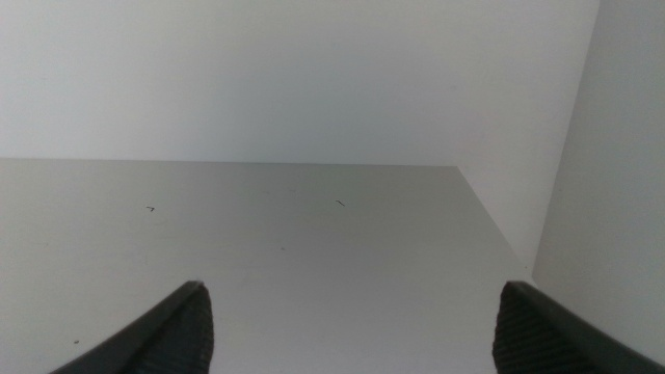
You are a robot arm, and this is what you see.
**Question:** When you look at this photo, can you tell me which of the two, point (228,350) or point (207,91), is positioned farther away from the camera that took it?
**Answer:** point (207,91)

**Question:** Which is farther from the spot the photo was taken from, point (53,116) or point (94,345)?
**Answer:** point (53,116)

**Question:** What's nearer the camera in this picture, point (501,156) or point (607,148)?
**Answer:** point (607,148)

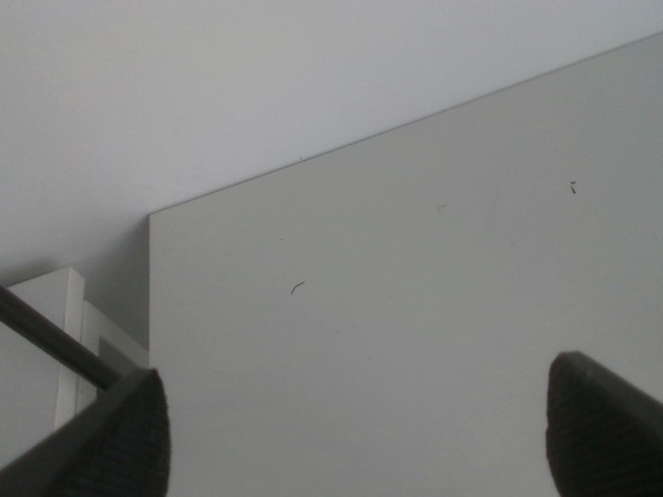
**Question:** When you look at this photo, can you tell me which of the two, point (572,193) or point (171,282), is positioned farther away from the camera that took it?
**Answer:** point (171,282)

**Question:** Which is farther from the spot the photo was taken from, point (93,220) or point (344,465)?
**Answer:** point (93,220)

